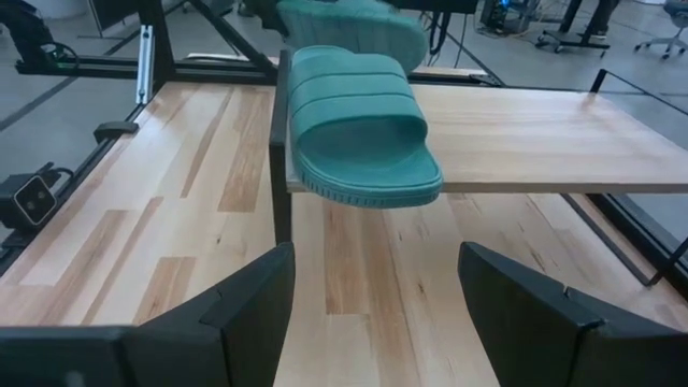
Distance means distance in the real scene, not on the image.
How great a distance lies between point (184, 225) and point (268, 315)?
37.4cm

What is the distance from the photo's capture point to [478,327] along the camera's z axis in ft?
0.31

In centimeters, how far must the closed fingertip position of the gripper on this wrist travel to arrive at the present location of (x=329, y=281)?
26.8

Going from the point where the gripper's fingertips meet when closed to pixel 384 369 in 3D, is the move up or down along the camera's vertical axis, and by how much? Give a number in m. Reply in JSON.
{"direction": "down", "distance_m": 0.132}

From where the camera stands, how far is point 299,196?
0.47m

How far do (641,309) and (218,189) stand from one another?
0.51 metres

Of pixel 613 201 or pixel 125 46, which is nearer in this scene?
pixel 613 201

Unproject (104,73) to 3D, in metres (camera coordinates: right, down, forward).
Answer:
(-0.490, -0.247, 0.702)

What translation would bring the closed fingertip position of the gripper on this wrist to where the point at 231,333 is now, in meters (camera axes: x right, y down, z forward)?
(-0.030, 0.006, -0.048)

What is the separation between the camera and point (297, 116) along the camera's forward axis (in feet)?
0.82

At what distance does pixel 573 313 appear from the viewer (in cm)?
6.3

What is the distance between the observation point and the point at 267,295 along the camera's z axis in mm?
78

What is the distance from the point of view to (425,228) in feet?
1.44

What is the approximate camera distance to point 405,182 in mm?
223

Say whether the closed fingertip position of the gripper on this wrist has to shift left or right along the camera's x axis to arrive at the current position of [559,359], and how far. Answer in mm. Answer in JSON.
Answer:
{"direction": "right", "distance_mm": 29}

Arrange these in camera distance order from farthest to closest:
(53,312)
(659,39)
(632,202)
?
(659,39) → (632,202) → (53,312)

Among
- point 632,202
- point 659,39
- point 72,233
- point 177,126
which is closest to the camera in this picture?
point 72,233

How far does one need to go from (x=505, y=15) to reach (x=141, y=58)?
16.210 feet

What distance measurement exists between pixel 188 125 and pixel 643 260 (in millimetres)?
683

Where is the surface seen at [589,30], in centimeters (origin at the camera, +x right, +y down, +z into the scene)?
(296.4, -199.4, 417.3)

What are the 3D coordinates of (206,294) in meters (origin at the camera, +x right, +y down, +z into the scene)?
(-0.028, 0.020, 0.070)

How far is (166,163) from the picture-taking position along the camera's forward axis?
50.1 cm

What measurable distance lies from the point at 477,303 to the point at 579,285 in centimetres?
38.0

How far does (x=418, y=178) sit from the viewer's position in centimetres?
22.6

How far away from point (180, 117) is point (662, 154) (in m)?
0.66

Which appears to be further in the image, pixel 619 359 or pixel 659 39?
pixel 659 39

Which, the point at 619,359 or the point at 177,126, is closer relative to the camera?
the point at 619,359
